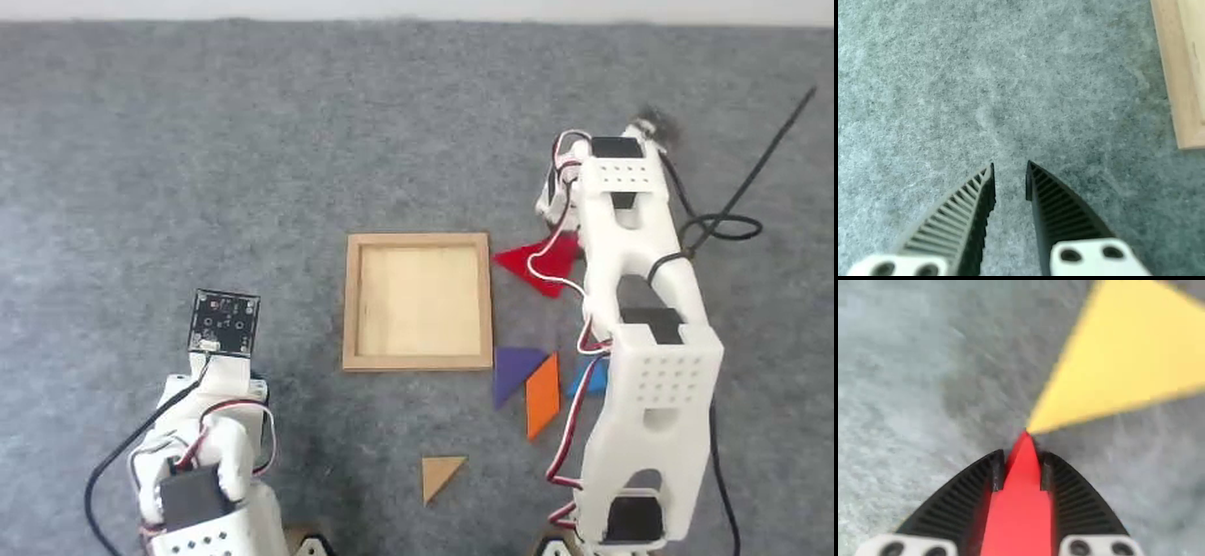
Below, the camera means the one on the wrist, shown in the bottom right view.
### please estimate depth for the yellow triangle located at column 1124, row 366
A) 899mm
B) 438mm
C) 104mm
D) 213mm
C

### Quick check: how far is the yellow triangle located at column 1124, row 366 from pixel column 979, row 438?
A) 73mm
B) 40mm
A

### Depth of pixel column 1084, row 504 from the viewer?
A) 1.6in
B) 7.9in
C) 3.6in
C

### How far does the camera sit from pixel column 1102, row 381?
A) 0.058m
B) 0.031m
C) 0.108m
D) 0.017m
C

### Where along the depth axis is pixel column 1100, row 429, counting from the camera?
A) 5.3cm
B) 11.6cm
B

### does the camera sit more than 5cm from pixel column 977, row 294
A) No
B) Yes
B

